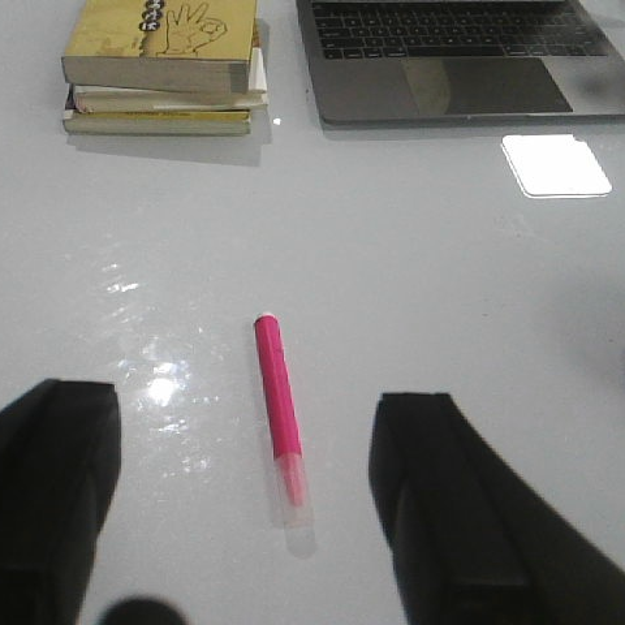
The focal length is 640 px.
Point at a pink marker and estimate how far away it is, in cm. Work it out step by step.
Location: (268, 337)
Endpoints: (265, 314), (299, 524)
Size in pixels = √((299 - 265)² + (524 - 314)²) = 213 px
Physical size ≈ 12.7 cm
Depth = focal length · physical size / size in pixels = 640 · 12.7 / 213 = 38.2 cm
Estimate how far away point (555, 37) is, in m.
0.637
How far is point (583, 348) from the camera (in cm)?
41.3
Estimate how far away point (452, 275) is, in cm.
44.8
